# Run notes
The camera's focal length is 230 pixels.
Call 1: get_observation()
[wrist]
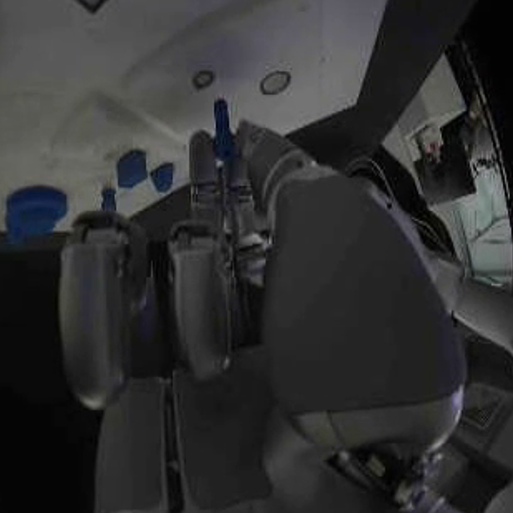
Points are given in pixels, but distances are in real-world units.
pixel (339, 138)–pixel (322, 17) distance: 236 mm
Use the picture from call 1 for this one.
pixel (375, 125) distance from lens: 297 mm
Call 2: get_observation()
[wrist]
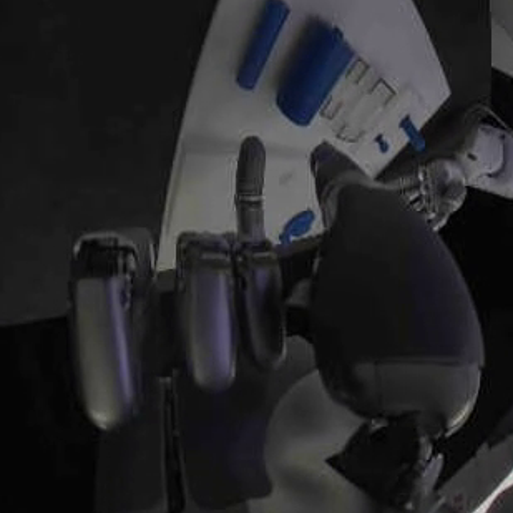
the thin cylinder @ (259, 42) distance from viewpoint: 108 mm
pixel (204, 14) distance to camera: 94 mm
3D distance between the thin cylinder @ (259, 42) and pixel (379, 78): 129 mm
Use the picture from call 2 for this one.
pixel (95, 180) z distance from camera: 158 mm
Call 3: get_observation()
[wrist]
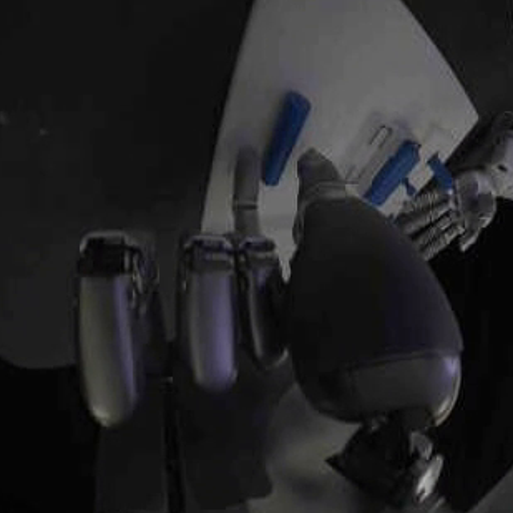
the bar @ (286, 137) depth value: 118 mm
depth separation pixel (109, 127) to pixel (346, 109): 36 mm
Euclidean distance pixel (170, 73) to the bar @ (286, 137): 69 mm
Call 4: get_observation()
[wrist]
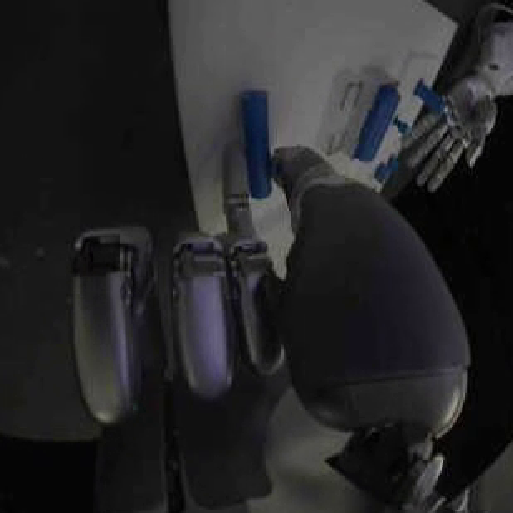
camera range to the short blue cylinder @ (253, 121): 108 mm
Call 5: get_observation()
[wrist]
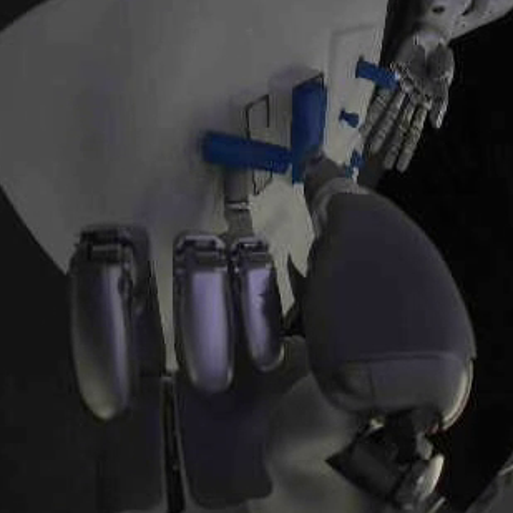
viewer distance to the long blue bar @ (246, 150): 124 mm
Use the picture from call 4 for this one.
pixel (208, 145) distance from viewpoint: 119 mm
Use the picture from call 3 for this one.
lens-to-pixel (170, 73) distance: 91 mm
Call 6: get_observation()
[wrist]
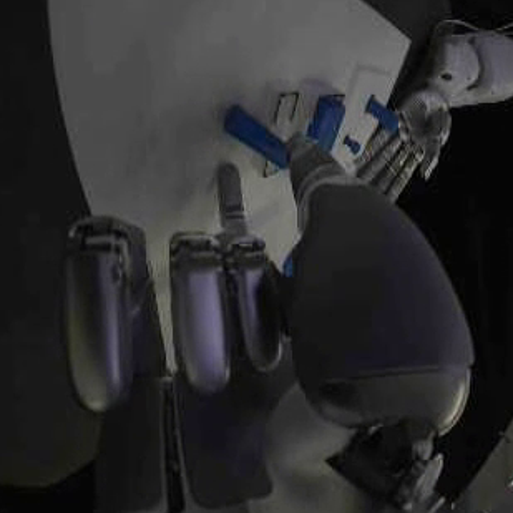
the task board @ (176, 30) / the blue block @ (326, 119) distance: 123 mm
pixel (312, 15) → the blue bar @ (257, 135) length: 87 mm
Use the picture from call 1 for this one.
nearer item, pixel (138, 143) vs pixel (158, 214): Pixel (138, 143)
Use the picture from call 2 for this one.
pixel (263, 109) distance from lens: 163 mm
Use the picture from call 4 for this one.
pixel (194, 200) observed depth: 140 mm
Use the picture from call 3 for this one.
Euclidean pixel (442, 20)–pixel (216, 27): 173 mm
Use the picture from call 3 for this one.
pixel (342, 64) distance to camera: 108 mm
